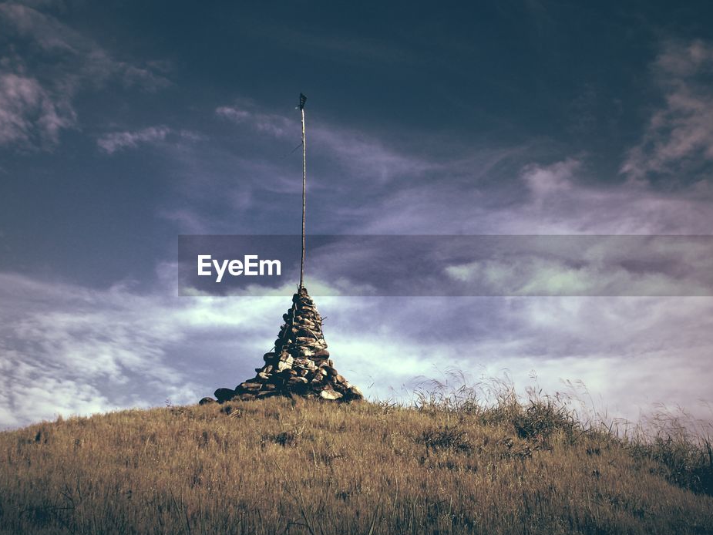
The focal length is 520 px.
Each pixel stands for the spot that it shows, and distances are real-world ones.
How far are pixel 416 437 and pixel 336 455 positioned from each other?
8.56ft

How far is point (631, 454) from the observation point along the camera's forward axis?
13152mm

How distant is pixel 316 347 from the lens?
68.5 feet

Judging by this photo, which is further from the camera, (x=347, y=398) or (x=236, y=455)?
(x=347, y=398)

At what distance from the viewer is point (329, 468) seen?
389 inches

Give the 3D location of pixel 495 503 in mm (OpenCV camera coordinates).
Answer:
(2104, 3659, 8031)

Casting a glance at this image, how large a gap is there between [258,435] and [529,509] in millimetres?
7149

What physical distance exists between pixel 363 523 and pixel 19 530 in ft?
13.6

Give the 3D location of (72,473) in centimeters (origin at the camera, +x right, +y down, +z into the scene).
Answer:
(-506, 371, 886)

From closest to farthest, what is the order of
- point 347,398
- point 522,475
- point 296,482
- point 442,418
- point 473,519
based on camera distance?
point 473,519 < point 296,482 < point 522,475 < point 442,418 < point 347,398

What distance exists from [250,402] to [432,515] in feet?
38.1

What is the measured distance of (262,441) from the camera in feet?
40.6

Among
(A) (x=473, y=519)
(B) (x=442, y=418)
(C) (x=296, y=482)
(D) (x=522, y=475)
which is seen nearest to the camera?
(A) (x=473, y=519)

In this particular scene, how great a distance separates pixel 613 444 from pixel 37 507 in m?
13.1

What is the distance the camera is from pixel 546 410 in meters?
15.4

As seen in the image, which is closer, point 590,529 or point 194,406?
point 590,529

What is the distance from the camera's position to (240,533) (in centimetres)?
588

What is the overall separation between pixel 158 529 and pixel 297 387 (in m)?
13.0

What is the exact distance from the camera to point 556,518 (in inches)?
289

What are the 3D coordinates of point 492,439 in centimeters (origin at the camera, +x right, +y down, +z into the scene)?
(334, 433, 1297)

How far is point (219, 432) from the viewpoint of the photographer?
13.0 metres

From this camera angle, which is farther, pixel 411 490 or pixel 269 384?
pixel 269 384

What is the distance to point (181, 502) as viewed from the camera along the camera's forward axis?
719 centimetres
